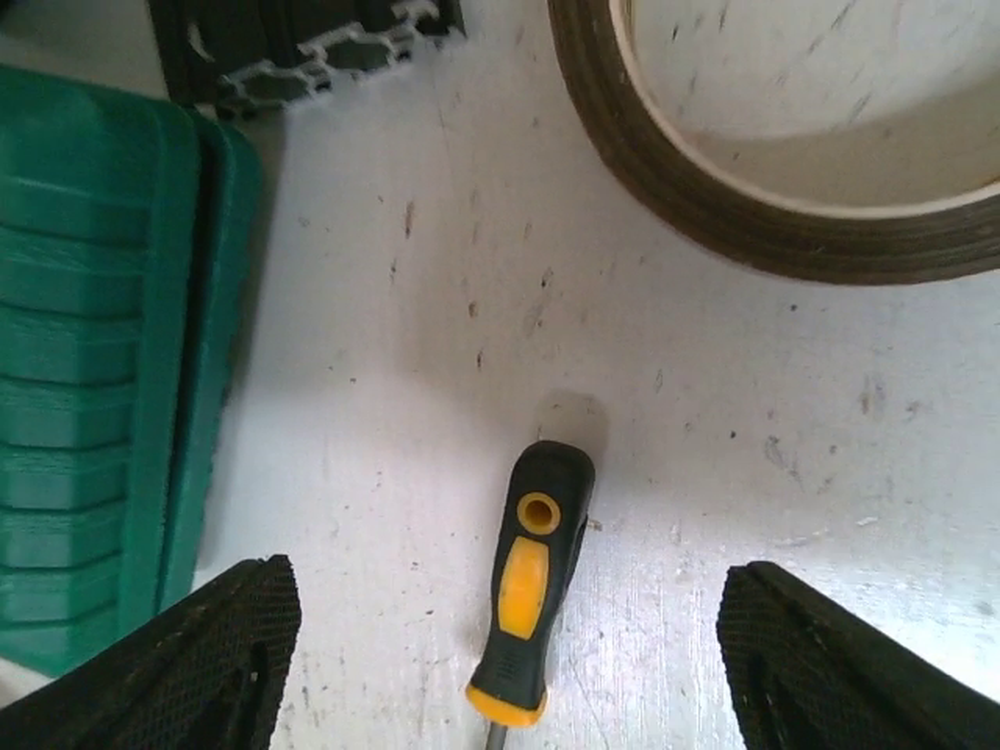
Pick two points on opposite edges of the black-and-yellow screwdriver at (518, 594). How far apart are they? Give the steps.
Actual size ≈ 1.4 cm
Opposite edges: (492, 589), (560, 603)
Size in pixels = √((560 − 492)² + (603 − 589)²) = 69 px
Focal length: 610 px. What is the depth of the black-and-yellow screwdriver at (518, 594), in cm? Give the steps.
Depth = focal length × actual size ÷ size in pixels = 610 × 1.4 ÷ 69 = 12.4 cm
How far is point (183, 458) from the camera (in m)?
0.134
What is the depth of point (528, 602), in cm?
11.8
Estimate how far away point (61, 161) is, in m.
0.099
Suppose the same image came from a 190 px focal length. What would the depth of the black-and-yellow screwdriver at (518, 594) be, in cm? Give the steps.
Depth = focal length × actual size ÷ size in pixels = 190 × 1.4 ÷ 69 = 3.9 cm
